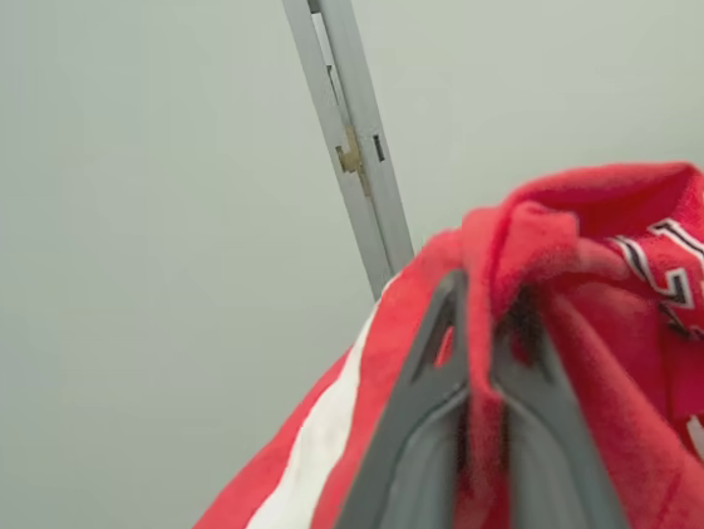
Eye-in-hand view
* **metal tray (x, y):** No metal tray visible.
